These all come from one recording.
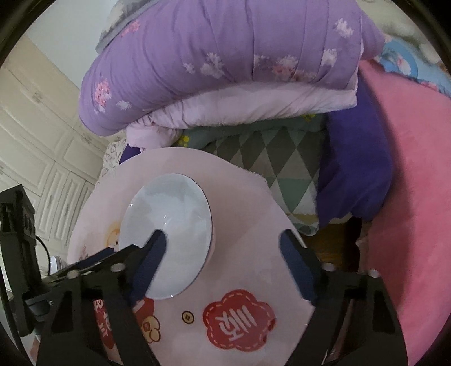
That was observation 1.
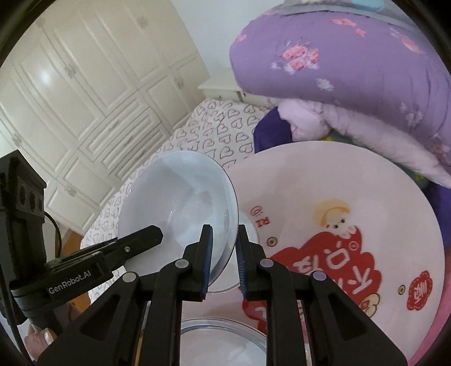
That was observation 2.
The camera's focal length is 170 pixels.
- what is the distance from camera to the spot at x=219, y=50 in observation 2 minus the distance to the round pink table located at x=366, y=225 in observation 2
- 100.8 centimetres.
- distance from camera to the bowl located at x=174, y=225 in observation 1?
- 16.3 centimetres.
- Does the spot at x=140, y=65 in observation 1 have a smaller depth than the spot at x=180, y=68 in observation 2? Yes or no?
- Yes.
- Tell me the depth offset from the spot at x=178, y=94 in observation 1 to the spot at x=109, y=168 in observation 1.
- 79.6 centimetres.
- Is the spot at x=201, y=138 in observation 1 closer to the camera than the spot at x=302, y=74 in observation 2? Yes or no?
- No.
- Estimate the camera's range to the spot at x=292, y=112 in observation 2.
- 52.0 centimetres.
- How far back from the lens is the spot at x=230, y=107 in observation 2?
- 117.3 centimetres.
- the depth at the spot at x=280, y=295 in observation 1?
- 12.2 centimetres.
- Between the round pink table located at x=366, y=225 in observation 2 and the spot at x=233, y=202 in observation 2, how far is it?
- 24.5 centimetres.
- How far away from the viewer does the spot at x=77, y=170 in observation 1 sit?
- 125.1 centimetres.
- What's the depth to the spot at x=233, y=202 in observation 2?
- 10.6 centimetres.
